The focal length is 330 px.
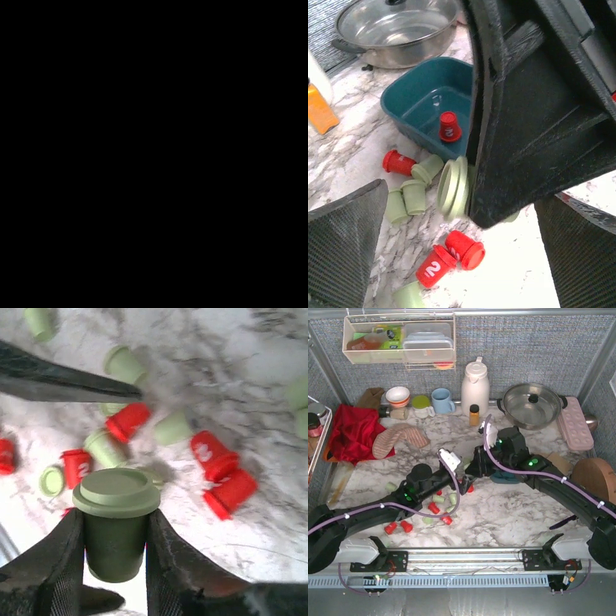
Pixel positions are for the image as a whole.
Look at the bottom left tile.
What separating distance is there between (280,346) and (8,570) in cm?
31.2

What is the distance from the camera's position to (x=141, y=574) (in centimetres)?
33.7

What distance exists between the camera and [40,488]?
1.296 feet

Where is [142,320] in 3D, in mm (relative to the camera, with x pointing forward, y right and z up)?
(375, -14, 158)

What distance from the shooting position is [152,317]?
0.370 m

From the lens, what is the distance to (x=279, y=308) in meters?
0.320

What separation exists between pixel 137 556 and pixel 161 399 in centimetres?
24.2

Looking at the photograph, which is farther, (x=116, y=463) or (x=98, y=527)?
(x=116, y=463)

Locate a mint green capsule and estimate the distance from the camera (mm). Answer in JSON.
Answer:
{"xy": [115, 522], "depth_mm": 124}

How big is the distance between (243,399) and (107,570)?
0.781 ft

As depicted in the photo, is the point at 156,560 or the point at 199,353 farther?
the point at 199,353

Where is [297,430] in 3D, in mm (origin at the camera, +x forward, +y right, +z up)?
(301, 124, 27)

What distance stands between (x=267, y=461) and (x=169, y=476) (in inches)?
3.65

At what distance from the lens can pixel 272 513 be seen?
30.0 centimetres

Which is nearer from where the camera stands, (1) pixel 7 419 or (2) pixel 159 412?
(2) pixel 159 412

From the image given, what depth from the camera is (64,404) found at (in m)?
0.403

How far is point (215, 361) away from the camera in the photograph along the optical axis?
13.28 inches

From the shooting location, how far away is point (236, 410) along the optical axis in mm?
323
